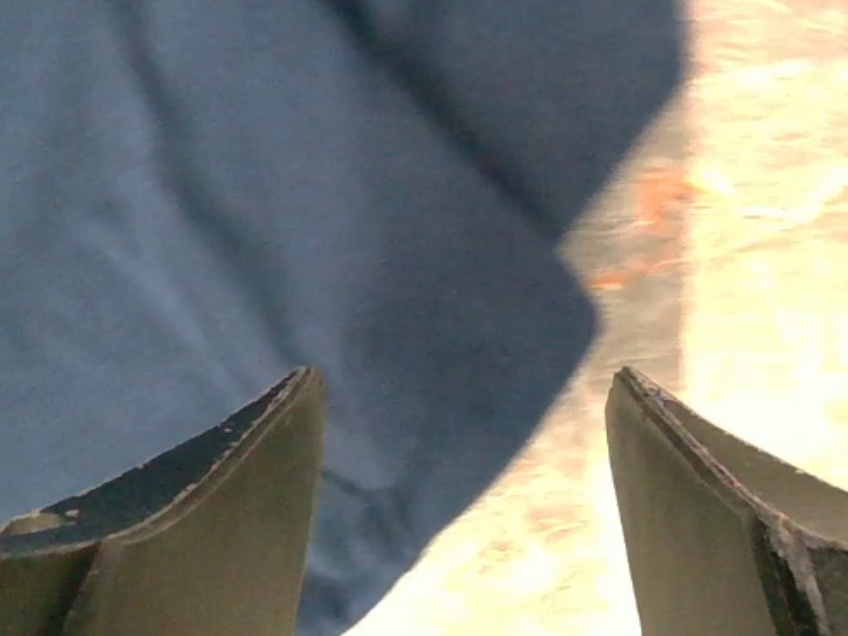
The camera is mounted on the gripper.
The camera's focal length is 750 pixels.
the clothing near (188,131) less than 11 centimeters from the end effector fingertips yes
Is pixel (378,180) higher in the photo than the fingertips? yes
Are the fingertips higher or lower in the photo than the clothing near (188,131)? lower
